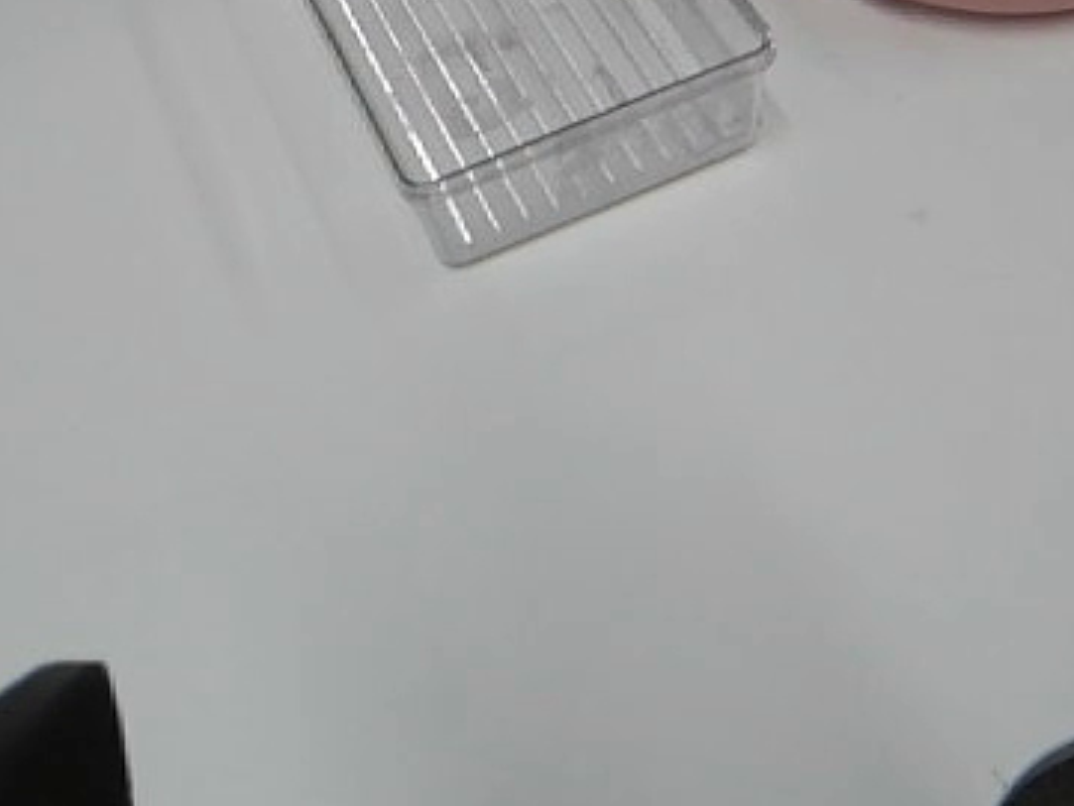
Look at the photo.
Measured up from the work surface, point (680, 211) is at 0 millimetres.
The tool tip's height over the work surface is 275 millimetres.
